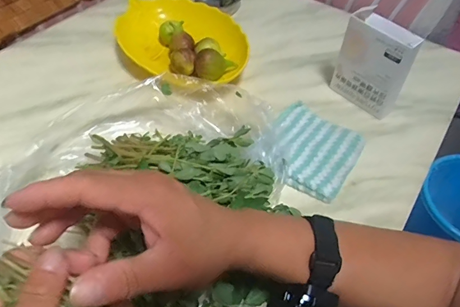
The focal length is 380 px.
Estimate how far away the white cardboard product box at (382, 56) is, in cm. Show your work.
Endpoints: (392, 21), (352, 103)
Physical size ≈ 12.6 cm
Size in pixels = sqrt((392 - 352)^2 + (103 - 21)^2) = 91 px
Depth = focal length * physical size / size in pixels = 380 * 12.6 / 91 = 52.6 cm
